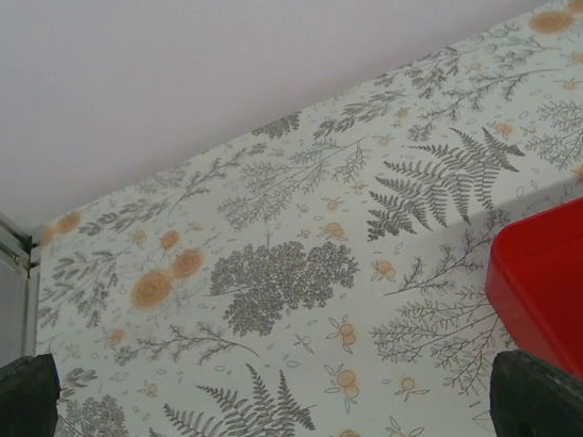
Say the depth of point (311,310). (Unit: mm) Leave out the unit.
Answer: 370
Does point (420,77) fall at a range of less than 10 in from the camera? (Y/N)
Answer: N
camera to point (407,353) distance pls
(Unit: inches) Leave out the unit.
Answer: 13.1
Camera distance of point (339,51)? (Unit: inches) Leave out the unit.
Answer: 19.6
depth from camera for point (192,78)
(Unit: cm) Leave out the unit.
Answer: 46.7
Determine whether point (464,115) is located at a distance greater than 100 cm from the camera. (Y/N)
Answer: N
